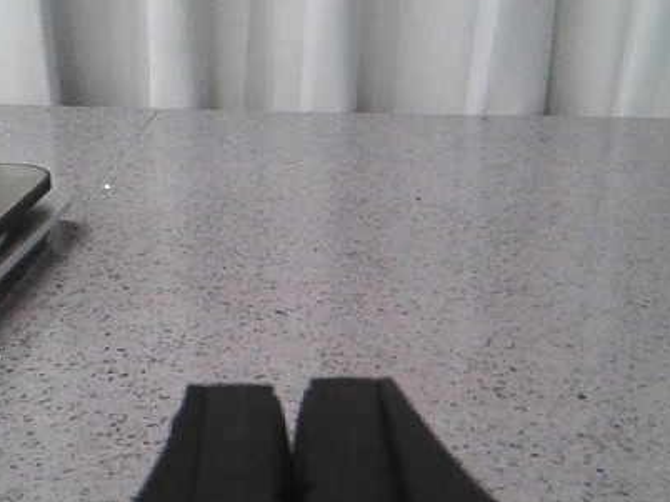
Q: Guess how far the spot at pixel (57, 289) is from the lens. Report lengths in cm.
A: Looks like 37.8 cm.
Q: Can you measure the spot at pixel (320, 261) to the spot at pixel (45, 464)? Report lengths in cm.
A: Straight line: 18.7 cm.
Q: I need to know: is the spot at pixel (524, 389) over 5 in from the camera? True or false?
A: true
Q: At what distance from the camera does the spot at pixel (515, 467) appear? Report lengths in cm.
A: Roughly 27.6 cm from the viewpoint.
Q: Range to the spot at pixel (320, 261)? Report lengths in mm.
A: Roughly 417 mm.
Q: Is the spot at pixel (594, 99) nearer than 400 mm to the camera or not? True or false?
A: false
